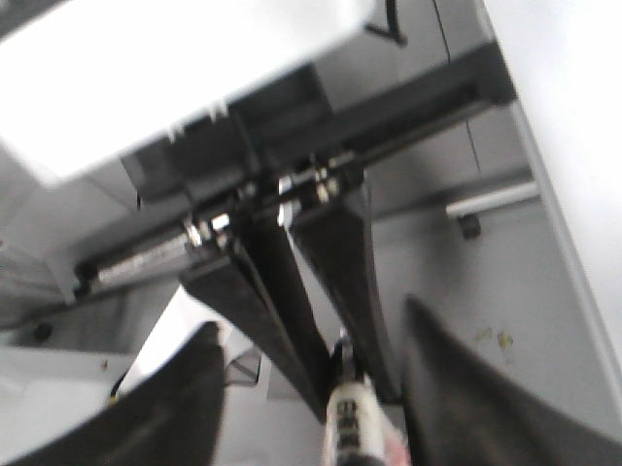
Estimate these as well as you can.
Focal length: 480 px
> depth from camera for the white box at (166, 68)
4.1 in
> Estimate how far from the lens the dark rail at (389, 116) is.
5.2 in
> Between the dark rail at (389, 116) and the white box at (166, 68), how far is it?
2.4 in
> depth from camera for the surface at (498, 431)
2.6 in
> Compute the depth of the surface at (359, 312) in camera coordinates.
6.3 in
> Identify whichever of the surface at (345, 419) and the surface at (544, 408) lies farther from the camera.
the surface at (345, 419)
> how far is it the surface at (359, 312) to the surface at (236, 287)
1.6 in
